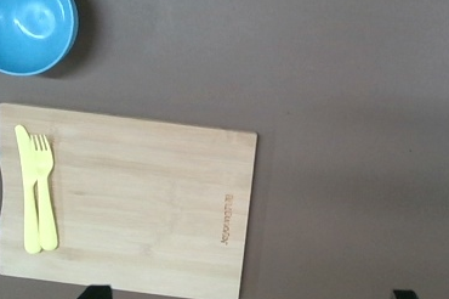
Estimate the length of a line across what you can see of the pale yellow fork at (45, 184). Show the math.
True size ≈ 15.4 cm
Endpoints: (41, 135), (51, 249)
Apparent size = √((51 - 41)² + (249 - 135)²) = 114 px
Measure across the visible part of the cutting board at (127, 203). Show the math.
True size ≈ 32.5 cm
Endpoints: (2, 188), (247, 218)
Apparent size = √((247 - 2)² + (218 - 188)²) = 247 px
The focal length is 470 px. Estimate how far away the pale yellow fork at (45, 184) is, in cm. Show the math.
Depth = focal length × true size / apparent size = 470 × 15.4 / 114 = 63.5 cm
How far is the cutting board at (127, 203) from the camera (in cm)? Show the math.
Depth = focal length × true size / apparent size = 470 × 32.5 / 247 = 61.8 cm
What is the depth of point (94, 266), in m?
0.636
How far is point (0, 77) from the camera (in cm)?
60.0
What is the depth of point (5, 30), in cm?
56.7
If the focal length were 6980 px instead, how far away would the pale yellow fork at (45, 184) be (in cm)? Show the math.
Depth = focal length × true size / apparent size = 6980 × 15.4 / 114 = 942.9 cm
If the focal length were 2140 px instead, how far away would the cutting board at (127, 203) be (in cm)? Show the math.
Depth = focal length × true size / apparent size = 2140 × 32.5 / 247 = 281.6 cm
